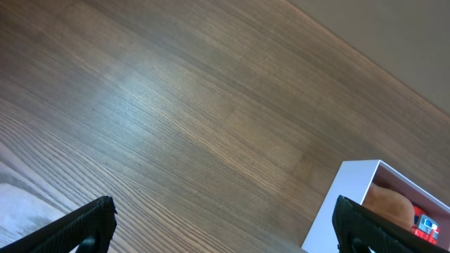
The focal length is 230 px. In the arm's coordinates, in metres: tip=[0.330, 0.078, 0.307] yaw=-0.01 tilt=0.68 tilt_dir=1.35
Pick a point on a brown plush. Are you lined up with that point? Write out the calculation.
Brown plush: at (384, 201)
Going straight down, the gripper lands at: (193, 181)
Gap right in the picture ≈ 0.320 m
Gap up in the picture ≈ -0.030 m
Picture right, in the arm's axes = (cos(yaw), sin(yaw)) = (cos(-0.01), sin(-0.01)) = (1.000, -0.010)
Picture up, in the arm's axes = (-sin(yaw), cos(yaw)) = (0.010, 1.000)
Move = gap right × picture right + gap up × picture up = 0.320 × (1.000, -0.010) + (-0.030) × (0.010, 1.000) = (0.320, -0.033) m
Target = tip + move = (0.330, 0.078) + (0.320, -0.033) = (0.650, 0.045) m
Distance to move = √(0.320² + (-0.033)²) = 0.322 m
Lined up (within 0.02 m)? 0.322 ≥ 0.02, so no
